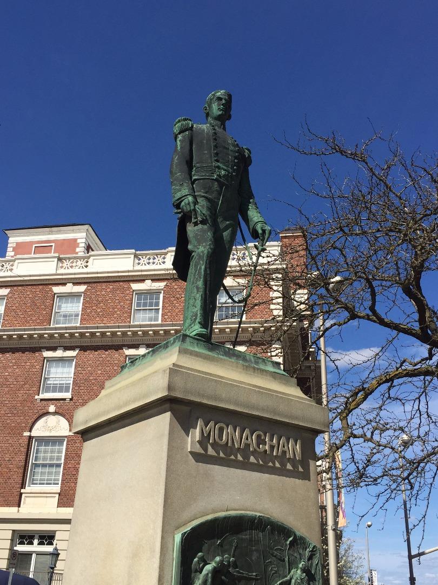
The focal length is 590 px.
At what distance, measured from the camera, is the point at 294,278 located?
12289mm

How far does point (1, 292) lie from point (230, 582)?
107 ft

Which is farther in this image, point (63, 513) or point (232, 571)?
point (63, 513)

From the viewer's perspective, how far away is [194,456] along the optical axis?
4.10 metres

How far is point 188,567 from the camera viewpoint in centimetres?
372

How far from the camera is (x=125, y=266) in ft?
110

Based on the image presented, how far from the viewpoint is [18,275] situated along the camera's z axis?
3362cm

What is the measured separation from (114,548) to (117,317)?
28.3m

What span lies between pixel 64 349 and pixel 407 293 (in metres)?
23.7

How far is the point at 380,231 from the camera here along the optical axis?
1177 cm

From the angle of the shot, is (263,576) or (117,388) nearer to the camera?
(263,576)

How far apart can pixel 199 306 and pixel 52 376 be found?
28236 millimetres

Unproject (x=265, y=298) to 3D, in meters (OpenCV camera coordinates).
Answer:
(2.42, 0.29, 30.69)

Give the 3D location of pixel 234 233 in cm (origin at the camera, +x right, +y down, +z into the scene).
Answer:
(14, -55, 553)

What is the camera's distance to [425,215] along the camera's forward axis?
11375 millimetres

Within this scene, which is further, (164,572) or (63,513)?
(63,513)

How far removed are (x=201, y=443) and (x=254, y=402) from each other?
545 millimetres

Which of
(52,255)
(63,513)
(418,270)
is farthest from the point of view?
(52,255)

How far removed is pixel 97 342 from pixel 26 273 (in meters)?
6.46

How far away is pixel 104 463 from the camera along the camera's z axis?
4609 millimetres

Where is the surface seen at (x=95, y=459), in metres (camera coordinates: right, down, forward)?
(-0.99, 1.34, 4.77)

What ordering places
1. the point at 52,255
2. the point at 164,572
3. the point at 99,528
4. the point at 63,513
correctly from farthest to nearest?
the point at 52,255
the point at 63,513
the point at 99,528
the point at 164,572

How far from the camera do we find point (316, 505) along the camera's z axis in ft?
15.4
